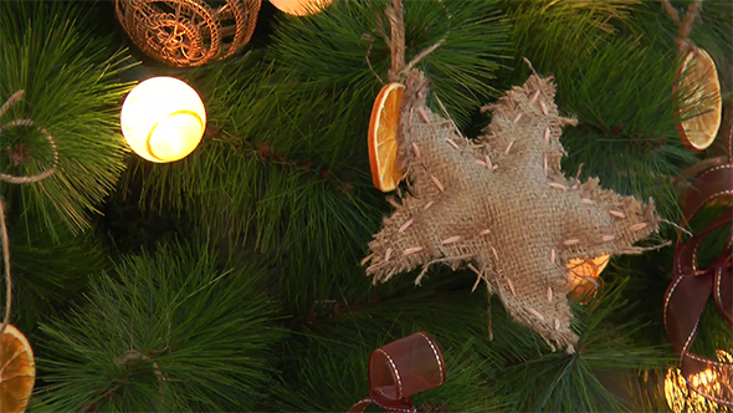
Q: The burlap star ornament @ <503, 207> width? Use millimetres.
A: I'd say 144 millimeters.
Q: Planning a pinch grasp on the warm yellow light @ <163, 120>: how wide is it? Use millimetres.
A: 45 millimeters wide.
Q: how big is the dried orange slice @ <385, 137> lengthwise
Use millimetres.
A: 58 millimeters or so.
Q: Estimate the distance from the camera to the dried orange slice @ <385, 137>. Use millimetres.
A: Roughly 581 millimeters from the viewpoint.
